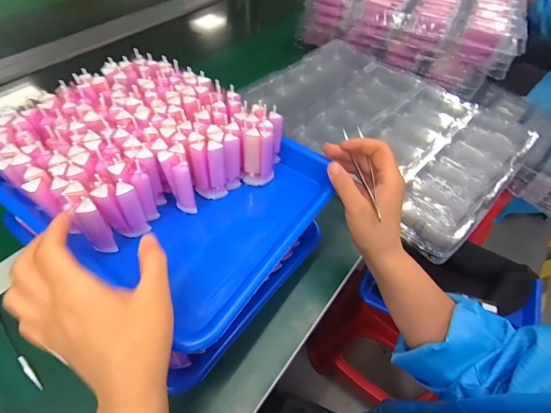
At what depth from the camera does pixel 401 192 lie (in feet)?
1.034

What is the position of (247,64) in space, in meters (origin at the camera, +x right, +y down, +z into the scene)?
(-0.132, -0.671, 1.521)

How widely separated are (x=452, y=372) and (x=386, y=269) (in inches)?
4.57

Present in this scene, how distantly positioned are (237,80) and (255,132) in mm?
1376

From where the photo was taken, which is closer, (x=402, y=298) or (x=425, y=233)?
(x=402, y=298)

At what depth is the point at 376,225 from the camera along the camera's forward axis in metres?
0.296

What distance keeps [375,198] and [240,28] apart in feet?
6.626

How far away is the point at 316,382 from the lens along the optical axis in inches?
38.37

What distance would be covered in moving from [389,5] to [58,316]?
2.429ft

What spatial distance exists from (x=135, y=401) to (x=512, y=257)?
1870mm

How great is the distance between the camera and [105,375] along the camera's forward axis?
0.635ft

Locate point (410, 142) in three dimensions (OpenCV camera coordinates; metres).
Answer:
(0.220, -0.105, 0.521)

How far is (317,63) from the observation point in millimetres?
647

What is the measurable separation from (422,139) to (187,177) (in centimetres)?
39.3

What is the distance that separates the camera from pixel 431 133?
513 millimetres

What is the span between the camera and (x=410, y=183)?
1.441 feet

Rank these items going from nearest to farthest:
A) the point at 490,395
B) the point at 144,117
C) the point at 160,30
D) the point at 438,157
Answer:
the point at 490,395 < the point at 144,117 < the point at 438,157 < the point at 160,30

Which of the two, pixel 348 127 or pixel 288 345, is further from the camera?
pixel 348 127

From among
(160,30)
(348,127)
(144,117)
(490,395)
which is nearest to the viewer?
(490,395)

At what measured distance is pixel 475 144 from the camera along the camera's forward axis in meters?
0.515

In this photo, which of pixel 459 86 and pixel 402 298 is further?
pixel 459 86

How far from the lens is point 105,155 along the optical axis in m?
0.302

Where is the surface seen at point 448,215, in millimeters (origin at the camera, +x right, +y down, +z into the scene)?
(233, 12, 426)
